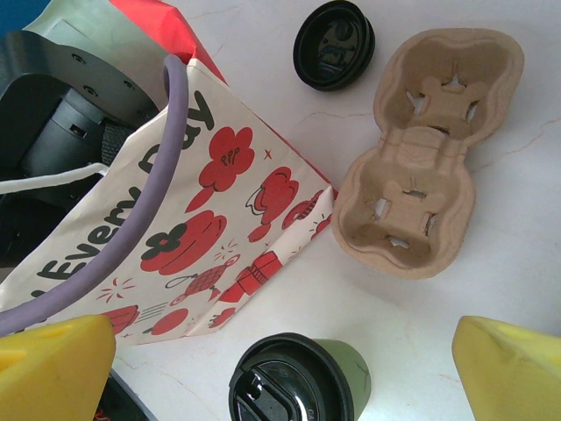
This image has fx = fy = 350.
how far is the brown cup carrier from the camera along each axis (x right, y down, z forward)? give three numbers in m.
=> 0.118, -0.009, 0.318
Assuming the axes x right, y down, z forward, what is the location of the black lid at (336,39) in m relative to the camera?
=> 0.064, -0.190, 0.381
